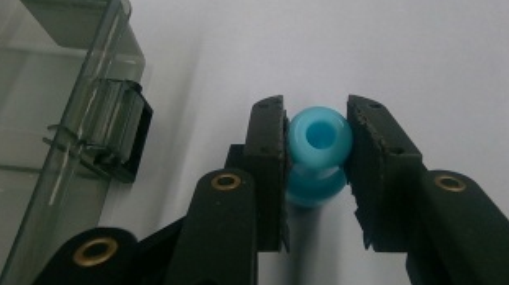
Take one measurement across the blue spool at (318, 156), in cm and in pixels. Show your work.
Physical size ≈ 1.3 cm
Opposite edges: (291, 156), (346, 158)
Size in pixels = √((346 − 291)² + (158 − 156)²) = 55 px
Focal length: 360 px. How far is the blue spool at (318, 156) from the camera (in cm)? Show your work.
Distance = focal length × physical size / size in pixels = 360 × 1.3 / 55 = 8.5 cm
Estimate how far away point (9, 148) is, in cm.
9.7
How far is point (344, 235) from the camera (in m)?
0.120
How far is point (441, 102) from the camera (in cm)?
14.6
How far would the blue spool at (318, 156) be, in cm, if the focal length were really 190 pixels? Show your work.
Distance = focal length × physical size / size in pixels = 190 × 1.3 / 55 = 4.5 cm
